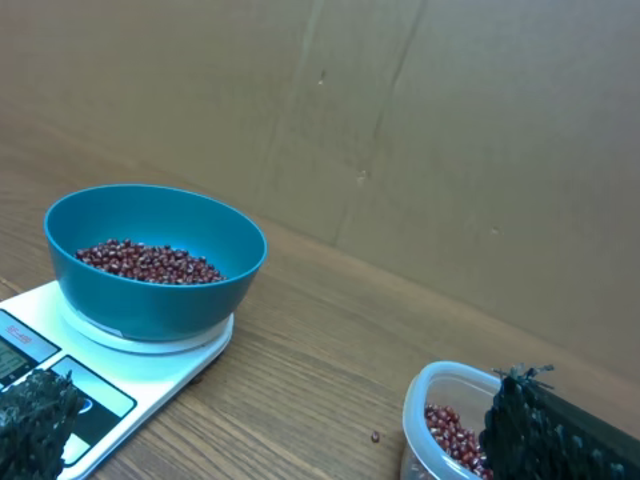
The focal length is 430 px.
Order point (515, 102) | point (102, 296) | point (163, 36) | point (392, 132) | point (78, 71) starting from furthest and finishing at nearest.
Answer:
1. point (78, 71)
2. point (163, 36)
3. point (392, 132)
4. point (515, 102)
5. point (102, 296)

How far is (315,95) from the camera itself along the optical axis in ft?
2.033

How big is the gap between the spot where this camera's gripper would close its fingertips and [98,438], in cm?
21.9

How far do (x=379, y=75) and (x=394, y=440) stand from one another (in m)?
0.448

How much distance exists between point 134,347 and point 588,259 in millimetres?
537

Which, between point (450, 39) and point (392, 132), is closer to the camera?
point (450, 39)

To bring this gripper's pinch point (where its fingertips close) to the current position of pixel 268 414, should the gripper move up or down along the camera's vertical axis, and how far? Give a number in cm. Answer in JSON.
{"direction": "down", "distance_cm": 10.1}

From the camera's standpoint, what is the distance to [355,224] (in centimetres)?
65.0

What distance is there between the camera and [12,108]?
805mm

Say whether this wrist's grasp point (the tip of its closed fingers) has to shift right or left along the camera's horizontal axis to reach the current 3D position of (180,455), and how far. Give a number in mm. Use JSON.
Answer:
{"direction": "left", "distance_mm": 85}

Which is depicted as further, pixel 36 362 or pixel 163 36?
pixel 163 36

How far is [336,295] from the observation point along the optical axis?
538 millimetres

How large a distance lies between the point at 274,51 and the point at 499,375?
1.682 feet

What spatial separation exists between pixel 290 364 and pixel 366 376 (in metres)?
0.075

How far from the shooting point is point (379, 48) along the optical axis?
576 mm

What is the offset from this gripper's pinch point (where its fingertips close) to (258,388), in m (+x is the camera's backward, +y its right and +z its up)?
(-0.260, -0.044, -0.088)

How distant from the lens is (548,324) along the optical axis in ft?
1.962

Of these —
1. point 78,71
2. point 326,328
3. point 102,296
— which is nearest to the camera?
point 102,296

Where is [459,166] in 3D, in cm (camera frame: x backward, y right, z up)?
(-58.3, 18.2, 9.7)

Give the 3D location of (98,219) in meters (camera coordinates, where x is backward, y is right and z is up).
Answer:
(-0.363, -0.194, 0.018)

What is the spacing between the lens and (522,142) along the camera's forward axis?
0.552 m

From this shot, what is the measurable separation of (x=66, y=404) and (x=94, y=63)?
31.79 inches

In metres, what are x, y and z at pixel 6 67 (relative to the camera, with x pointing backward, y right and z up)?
(-0.800, -0.620, 0.341)

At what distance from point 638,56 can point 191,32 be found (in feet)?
1.909

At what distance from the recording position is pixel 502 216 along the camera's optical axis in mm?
582

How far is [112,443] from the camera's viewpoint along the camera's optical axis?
0.828ft

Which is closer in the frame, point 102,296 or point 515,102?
point 102,296
